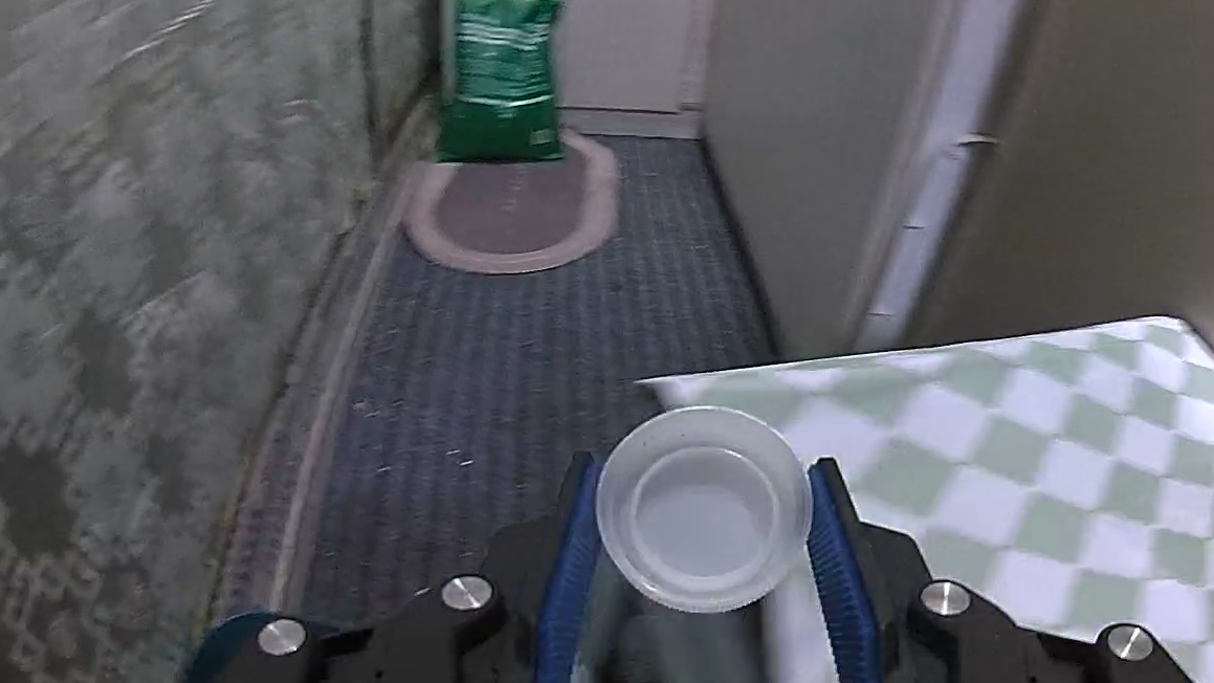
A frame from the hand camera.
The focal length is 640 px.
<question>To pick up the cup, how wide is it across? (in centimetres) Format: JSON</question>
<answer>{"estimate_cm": 4.1}</answer>
